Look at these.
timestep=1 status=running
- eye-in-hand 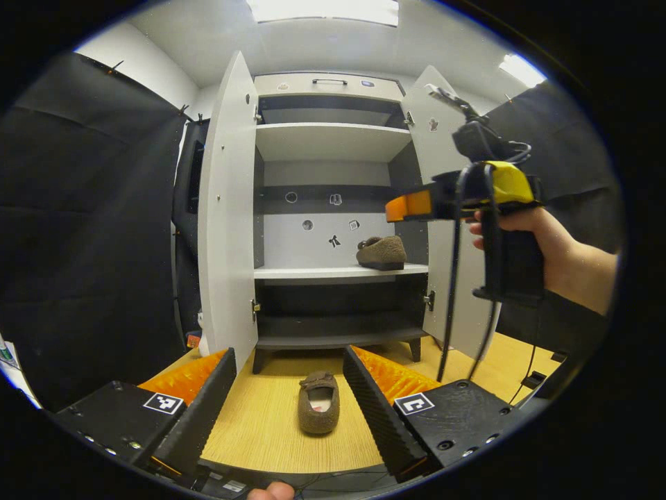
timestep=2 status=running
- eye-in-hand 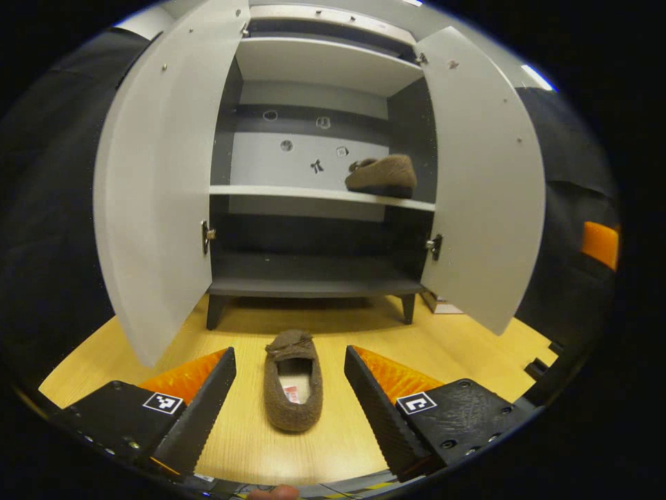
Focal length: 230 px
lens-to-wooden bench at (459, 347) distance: 41.9 cm.
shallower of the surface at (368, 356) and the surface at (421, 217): The surface at (368, 356).
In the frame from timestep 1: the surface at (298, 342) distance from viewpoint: 49.9 cm.
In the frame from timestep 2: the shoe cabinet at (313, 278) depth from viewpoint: 45.9 cm.
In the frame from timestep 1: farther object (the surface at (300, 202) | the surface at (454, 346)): The surface at (300, 202).
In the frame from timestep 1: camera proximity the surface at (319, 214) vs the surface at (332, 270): The surface at (332, 270).
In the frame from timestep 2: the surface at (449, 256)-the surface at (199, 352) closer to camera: The surface at (199, 352).
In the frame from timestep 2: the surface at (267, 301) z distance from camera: 54.2 cm.
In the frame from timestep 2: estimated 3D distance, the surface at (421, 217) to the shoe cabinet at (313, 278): 29.4 cm.
